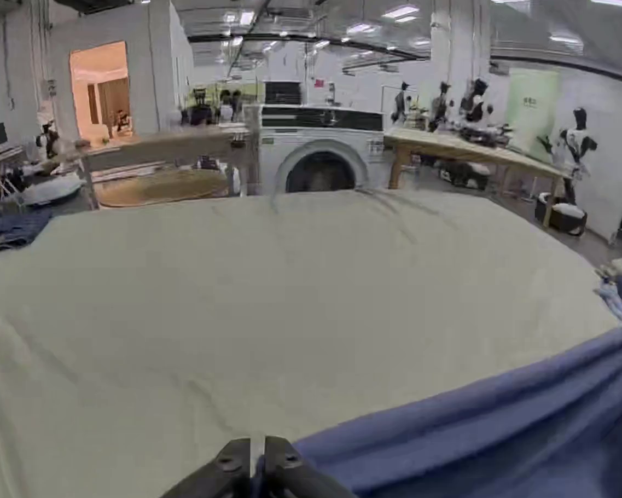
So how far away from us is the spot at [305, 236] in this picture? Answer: Approx. 0.705 metres
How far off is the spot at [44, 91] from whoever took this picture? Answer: Approx. 3.767 metres
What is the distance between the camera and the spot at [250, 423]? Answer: Approx. 0.273 metres
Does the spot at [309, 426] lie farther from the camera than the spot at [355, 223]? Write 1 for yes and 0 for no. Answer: 0
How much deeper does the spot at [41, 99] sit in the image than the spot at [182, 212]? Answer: Approx. 2.906 metres
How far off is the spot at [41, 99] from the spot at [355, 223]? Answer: Approx. 6.162 metres
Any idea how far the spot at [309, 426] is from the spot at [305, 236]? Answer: Approx. 0.473 metres
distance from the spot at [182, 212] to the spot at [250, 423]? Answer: Approx. 0.685 metres
